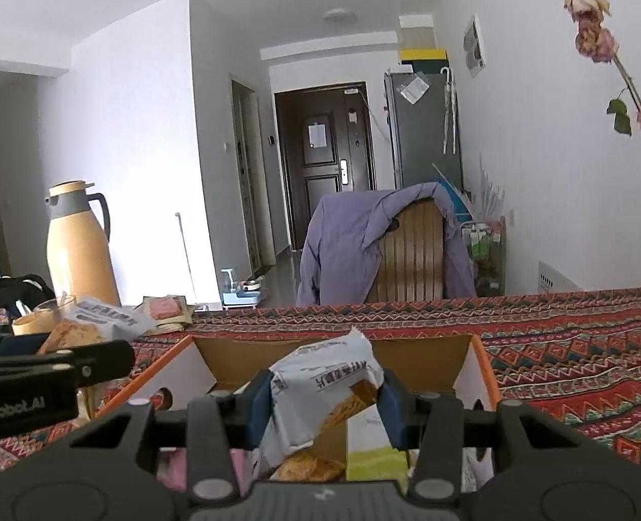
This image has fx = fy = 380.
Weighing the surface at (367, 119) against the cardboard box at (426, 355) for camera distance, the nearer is the cardboard box at (426, 355).
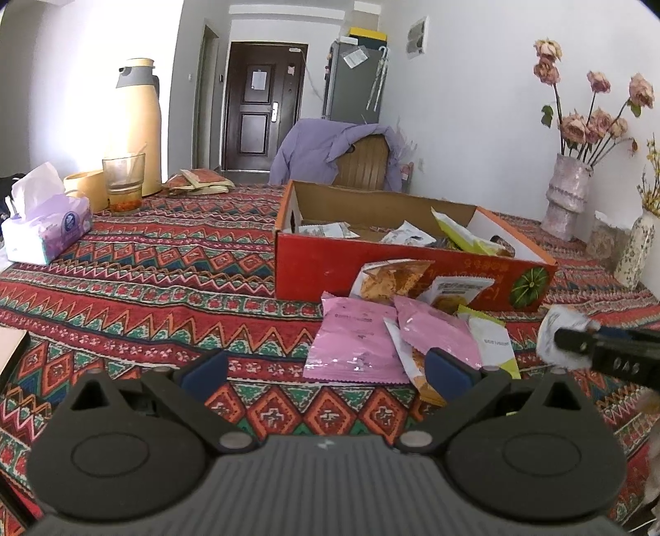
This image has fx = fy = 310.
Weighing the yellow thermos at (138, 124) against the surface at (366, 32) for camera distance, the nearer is the yellow thermos at (138, 124).
